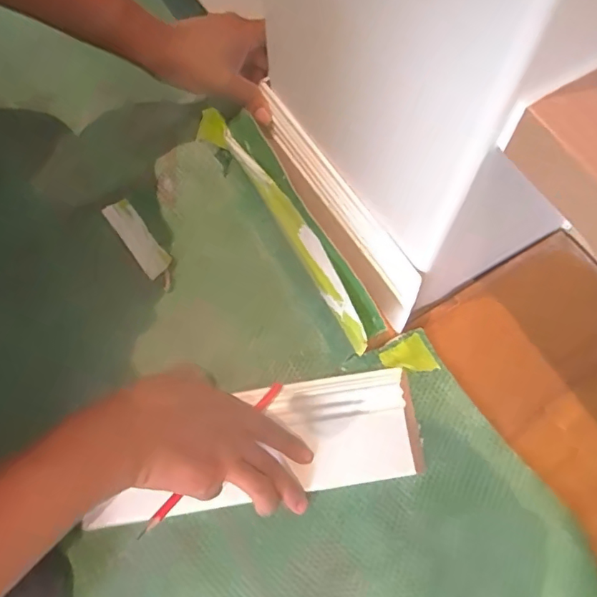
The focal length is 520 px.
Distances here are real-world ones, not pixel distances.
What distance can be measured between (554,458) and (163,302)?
1.314ft

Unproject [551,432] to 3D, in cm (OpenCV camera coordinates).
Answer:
(23.0, 12.2, 47.1)

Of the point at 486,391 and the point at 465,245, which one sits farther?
the point at 465,245

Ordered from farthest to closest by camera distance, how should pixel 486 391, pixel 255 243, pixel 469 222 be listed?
pixel 469 222, pixel 255 243, pixel 486 391

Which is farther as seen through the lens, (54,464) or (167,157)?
(167,157)

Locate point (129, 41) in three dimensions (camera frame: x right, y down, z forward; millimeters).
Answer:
(-143, -217, 438)

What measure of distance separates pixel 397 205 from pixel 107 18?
41.0 cm

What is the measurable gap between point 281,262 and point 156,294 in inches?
5.34

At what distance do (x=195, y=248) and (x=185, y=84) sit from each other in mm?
164

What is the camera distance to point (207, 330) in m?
0.52

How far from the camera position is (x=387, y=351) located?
1.651ft

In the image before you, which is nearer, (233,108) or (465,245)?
(233,108)

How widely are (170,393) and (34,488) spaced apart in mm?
109

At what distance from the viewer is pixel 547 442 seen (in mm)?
468

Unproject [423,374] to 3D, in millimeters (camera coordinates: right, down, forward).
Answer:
(120, 73, 497)

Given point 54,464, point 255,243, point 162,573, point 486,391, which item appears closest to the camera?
point 54,464

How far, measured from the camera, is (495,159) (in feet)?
1.88

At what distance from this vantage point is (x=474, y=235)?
672 mm

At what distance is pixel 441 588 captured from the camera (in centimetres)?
42.2

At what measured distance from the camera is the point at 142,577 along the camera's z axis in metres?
0.43

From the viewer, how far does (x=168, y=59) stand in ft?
1.48

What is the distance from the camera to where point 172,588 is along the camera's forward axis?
0.43 metres

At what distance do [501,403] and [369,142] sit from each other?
13.85 inches
